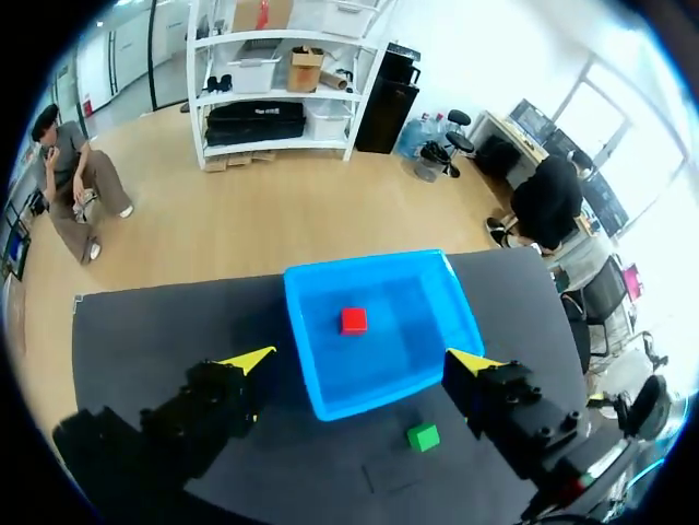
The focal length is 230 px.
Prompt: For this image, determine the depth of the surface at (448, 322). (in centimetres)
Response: ~32.1 cm.

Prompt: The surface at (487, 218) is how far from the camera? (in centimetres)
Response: ~185.8 cm.

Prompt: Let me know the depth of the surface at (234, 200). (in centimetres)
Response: ~122.1 cm.

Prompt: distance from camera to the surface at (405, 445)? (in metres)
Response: ~0.240 m.

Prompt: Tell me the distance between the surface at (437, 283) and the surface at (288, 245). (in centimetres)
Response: ~99.1 cm.

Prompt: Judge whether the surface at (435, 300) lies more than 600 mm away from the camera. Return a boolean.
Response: False

